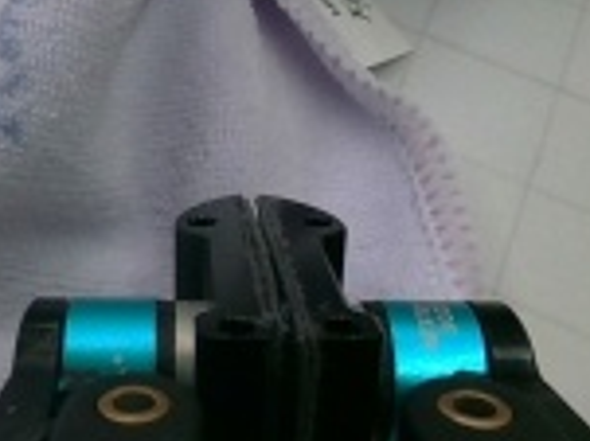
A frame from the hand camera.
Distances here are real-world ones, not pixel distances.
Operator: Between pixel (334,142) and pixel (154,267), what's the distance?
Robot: 4.4 centimetres
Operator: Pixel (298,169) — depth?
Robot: 13.0 centimetres
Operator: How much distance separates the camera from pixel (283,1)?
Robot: 14.3 centimetres
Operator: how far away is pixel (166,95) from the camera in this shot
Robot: 12.8 centimetres
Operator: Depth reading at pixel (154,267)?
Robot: 10.0 centimetres
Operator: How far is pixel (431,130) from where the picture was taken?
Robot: 13.5 centimetres
